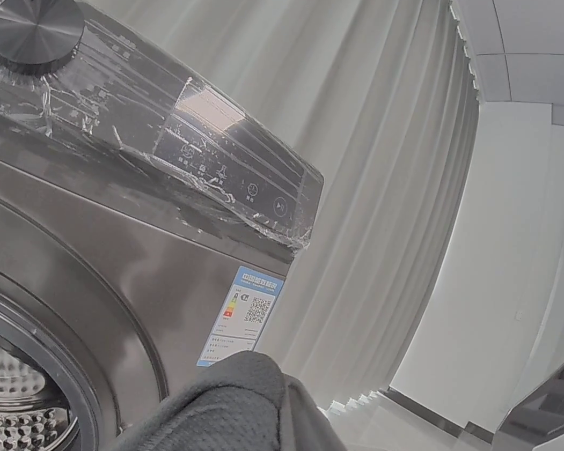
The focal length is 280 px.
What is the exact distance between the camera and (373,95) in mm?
1012

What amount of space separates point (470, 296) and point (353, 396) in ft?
3.840

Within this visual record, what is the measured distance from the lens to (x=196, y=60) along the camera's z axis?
0.611 meters

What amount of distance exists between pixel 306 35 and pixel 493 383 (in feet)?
8.067

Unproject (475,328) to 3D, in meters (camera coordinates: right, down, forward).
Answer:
(1.479, 0.773, 1.806)

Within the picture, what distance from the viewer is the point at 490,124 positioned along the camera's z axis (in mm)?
2105

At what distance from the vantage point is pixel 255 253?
26.3 centimetres

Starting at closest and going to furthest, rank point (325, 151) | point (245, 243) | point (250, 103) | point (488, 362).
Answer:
point (245, 243) → point (250, 103) → point (325, 151) → point (488, 362)

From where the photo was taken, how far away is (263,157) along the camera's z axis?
0.250 metres

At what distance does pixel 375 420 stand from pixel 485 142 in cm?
237.3

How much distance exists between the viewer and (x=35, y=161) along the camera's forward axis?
13.3 cm

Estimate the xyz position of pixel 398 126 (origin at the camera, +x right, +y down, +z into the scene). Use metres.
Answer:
(0.531, -0.449, 1.179)

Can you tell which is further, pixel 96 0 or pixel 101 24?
pixel 96 0

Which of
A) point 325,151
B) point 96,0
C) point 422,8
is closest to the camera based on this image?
point 96,0

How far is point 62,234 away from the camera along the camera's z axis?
0.507 feet

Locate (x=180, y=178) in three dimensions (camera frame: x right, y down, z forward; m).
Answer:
(-0.073, -0.034, 0.192)

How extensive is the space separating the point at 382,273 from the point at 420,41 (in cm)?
122.5

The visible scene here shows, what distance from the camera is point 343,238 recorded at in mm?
1081

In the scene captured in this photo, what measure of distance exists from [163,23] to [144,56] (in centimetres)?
53.6

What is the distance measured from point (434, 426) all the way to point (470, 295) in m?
1.059

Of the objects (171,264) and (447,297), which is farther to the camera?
(447,297)

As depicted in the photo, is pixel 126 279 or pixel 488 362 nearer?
pixel 126 279

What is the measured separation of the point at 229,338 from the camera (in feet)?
0.872
